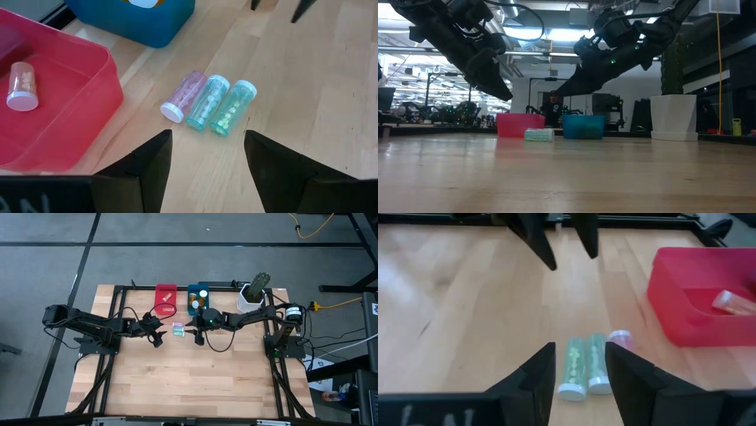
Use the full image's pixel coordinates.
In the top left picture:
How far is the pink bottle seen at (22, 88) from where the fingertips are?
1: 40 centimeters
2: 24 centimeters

2: 24 centimeters

